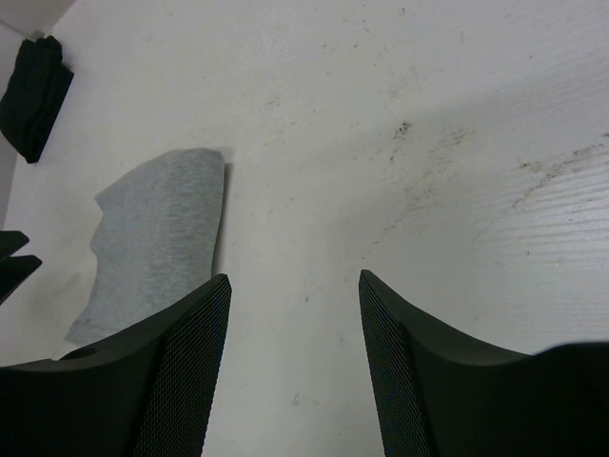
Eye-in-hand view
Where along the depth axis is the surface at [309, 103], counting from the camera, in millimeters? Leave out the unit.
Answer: 263
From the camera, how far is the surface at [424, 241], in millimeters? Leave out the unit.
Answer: 195
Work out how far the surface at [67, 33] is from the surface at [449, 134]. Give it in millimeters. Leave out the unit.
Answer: 708
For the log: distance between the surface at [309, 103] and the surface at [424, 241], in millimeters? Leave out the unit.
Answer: 131
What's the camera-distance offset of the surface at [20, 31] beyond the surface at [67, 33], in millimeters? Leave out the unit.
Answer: 121
